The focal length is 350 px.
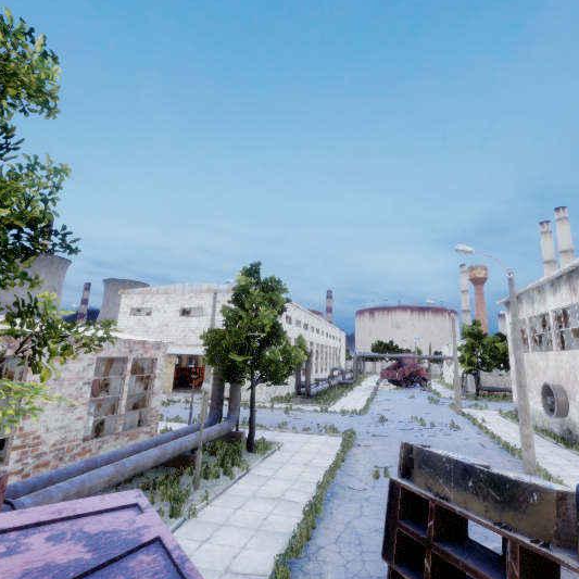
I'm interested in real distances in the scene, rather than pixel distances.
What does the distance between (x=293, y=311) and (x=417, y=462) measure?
127 ft

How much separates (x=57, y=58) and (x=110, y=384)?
51.5 ft

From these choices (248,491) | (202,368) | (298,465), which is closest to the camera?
(248,491)

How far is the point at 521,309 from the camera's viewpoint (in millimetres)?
26378

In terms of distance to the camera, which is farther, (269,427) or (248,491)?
(269,427)

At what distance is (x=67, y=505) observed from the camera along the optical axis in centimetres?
337

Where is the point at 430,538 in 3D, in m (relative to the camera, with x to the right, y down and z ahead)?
(2.40, 4.19, 5.90)

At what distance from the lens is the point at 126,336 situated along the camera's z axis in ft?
57.4

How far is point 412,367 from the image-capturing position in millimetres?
58928

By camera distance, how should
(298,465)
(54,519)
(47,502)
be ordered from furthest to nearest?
(298,465)
(47,502)
(54,519)

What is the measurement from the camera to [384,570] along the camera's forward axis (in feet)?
25.7

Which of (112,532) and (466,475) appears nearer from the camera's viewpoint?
(112,532)

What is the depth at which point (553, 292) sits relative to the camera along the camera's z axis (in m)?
21.1

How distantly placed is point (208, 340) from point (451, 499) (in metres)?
12.7

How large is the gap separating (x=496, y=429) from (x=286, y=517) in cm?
2047

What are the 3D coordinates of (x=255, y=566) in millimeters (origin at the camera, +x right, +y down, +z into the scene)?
(-705, 6041, 7890)

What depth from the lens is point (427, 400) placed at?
4106 cm

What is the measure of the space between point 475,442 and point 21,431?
2148 cm

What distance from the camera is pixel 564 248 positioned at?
59398 millimetres

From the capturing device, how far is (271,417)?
26.7 metres

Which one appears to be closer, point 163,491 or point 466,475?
point 466,475

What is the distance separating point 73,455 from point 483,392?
169ft

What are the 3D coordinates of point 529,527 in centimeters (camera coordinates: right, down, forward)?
(342, 338, 488)
